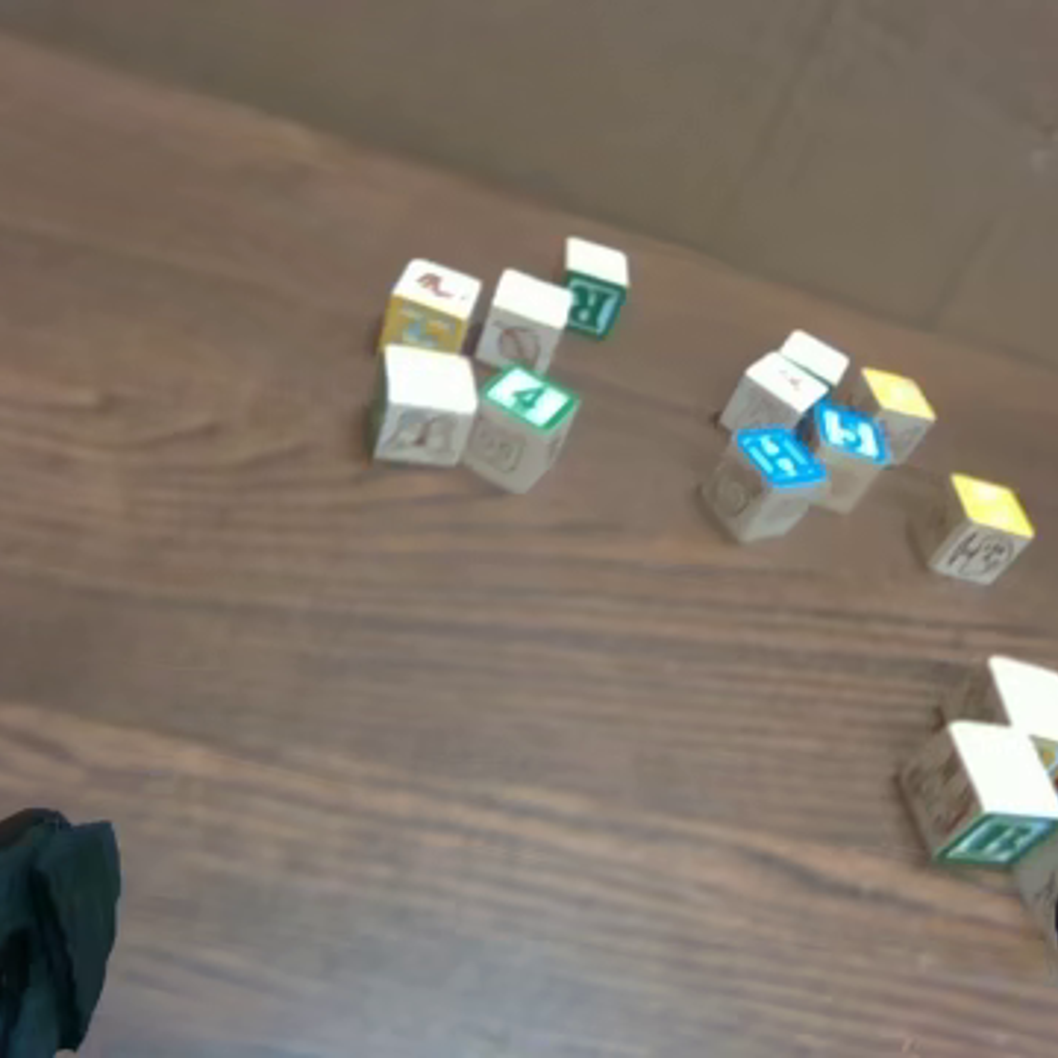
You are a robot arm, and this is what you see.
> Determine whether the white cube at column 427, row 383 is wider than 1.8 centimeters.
Yes
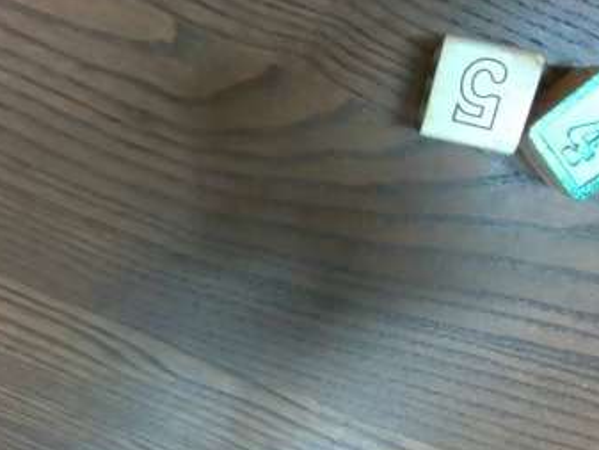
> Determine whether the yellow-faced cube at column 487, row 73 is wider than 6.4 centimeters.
No
